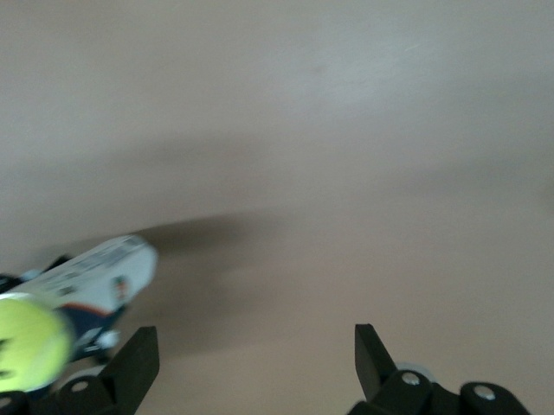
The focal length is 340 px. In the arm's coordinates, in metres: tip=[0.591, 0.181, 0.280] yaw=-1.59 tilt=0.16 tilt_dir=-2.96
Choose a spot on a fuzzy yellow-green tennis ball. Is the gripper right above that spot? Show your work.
Fuzzy yellow-green tennis ball: pixel (35, 337)
Going straight down, the gripper lands at: (261, 197)
Error right in the image ≈ -0.164 m
Error up in the image ≈ -0.051 m
Image right, in the arm's axes = (cos(yaw), sin(yaw)) = (cos(-1.59), sin(-1.59)) = (-0.019, -1.000)
Image up, in the arm's axes = (-sin(yaw), cos(yaw)) = (1.000, -0.019)
Move = error right × image right + error up × image up = -0.164 × (-0.019, -1.000) + (-0.051) × (1.000, -0.019) = (-0.048, 0.165) m
New position = tip + move = (0.591, 0.181) + (-0.048, 0.165) = (0.543, 0.346) m
Length of the move = √((-0.048)² + 0.165²) = 0.172 m
Lined up (within 0.02 m)? 0.172 ≥ 0.02, so no
